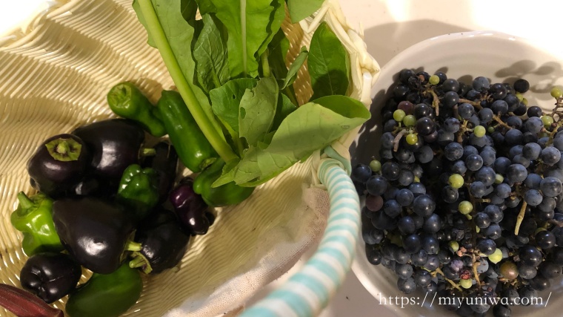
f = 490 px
[request] Find the depth of the grape stem at (481, 108). Reply in plain English.
[reply] 35.2 centimeters from the camera.
[request] How far apart, point to point, are the grape stem at (481, 108) and the green chili pepper at (185, 133)? Reply in plain English.
[reply] They're about 22.6 centimeters apart.
[request] How broad is the green chili pepper at (185, 133)? Reply in plain English.
[reply] Roughly 2.5 centimeters.
